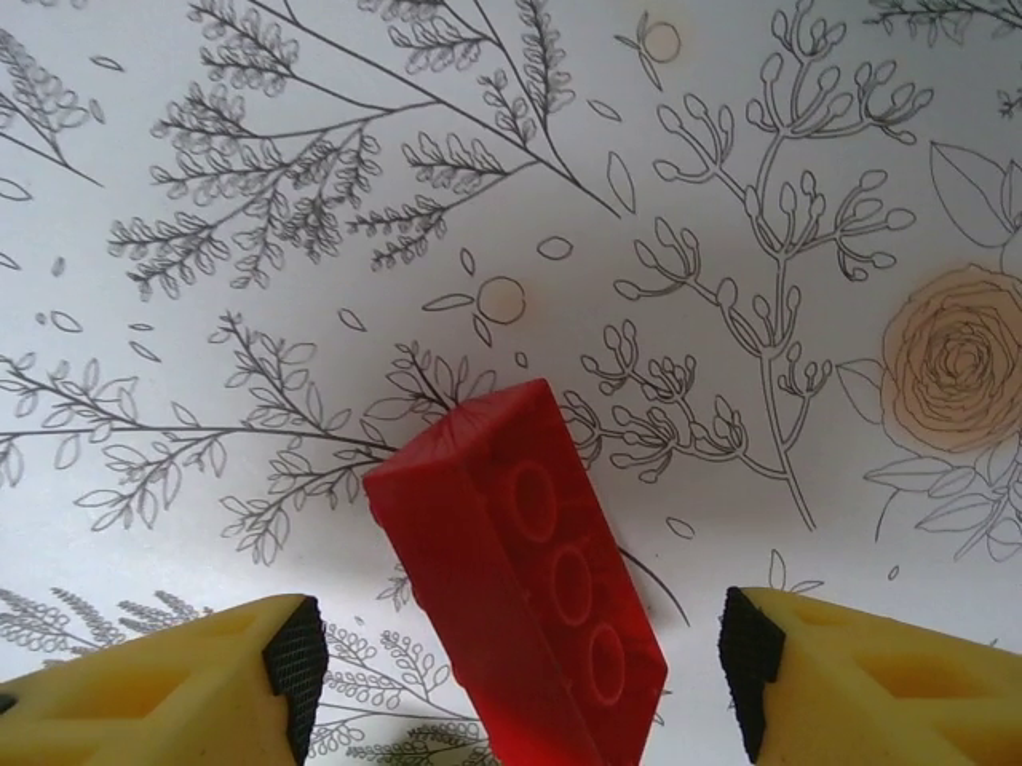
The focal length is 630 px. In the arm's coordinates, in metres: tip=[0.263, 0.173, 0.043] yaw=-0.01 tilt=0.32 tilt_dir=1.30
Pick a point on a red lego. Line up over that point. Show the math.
Red lego: at (487, 511)
Spot straight below the gripper: (523, 619)
Offset right in the image ≈ -0.005 m
Offset up in the image ≈ 0.018 m
Image right, in the arm's axes = (cos(yaw), sin(yaw)) = (cos(-0.01), sin(-0.01)) = (1.000, -0.010)
Image up, in the arm's axes = (-sin(yaw), cos(yaw)) = (0.010, 1.000)
Move = offset right × image right + offset up × image up = -0.005 × (1.000, -0.010) + 0.018 × (0.010, 1.000) = (-0.005, 0.018) m
Target = tip + move = (0.263, 0.173) + (-0.005, 0.018) = (0.258, 0.191) m
Length of the move = √((-0.005)² + 0.018²) = 0.019 m
Lined up before moving (within 0.02 m)? 0.019 < 0.02, so yes
